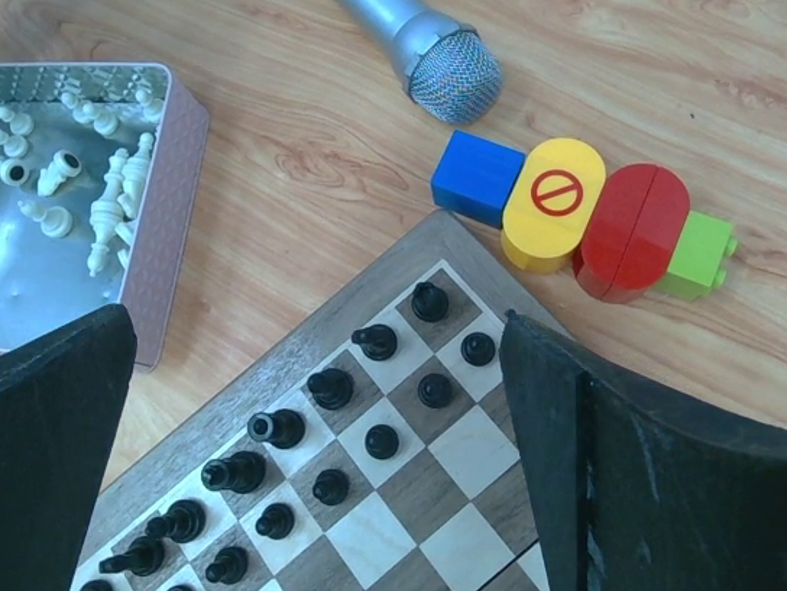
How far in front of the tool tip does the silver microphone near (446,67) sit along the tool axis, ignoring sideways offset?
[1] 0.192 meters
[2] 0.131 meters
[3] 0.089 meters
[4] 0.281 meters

[1] 0.192 meters

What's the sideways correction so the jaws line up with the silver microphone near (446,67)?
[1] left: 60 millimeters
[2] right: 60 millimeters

[2] right: 60 millimeters

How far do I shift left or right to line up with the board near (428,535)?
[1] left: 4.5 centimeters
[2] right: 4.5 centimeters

[2] right: 4.5 centimeters

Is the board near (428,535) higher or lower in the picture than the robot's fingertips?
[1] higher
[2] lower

[2] lower

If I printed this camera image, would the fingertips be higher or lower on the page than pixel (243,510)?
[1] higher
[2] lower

[1] higher

